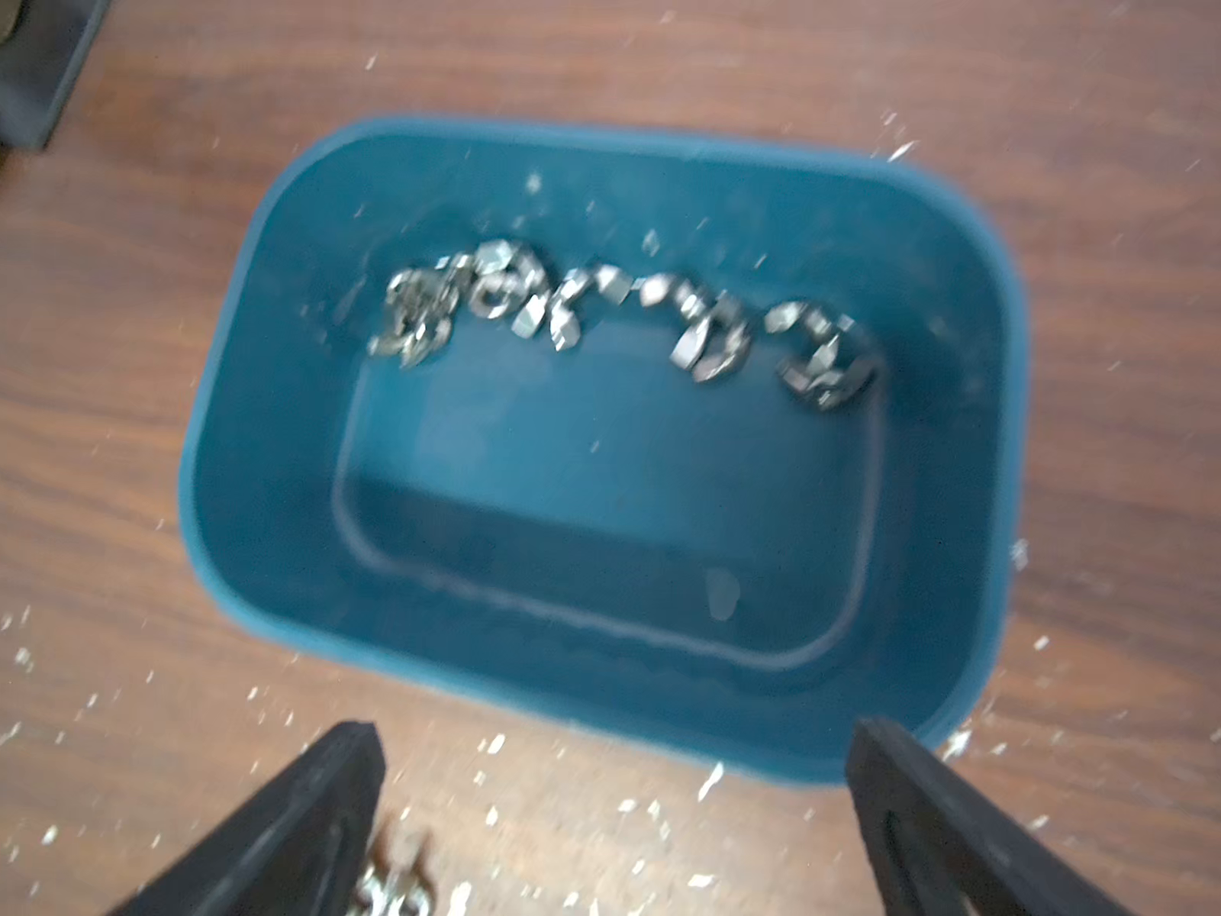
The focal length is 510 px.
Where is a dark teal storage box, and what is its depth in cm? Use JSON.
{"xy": [474, 523], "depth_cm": 22.2}
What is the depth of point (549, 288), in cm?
22.8
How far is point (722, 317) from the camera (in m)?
0.217
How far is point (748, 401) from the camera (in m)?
0.215
